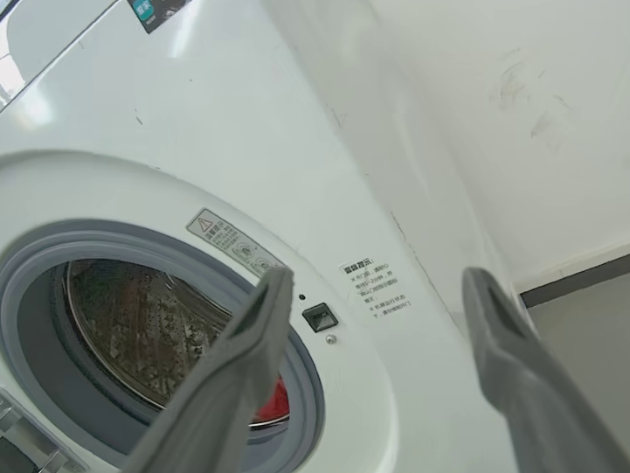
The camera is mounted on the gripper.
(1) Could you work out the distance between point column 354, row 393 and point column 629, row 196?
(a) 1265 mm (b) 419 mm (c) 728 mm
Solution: (c) 728 mm
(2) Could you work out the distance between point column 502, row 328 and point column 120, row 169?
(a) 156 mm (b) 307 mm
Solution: (b) 307 mm
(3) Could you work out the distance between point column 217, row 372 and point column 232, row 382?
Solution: 4 mm
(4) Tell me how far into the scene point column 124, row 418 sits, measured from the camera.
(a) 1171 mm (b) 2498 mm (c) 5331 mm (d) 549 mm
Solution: (d) 549 mm
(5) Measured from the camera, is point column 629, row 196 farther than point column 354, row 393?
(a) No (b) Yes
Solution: (b) Yes
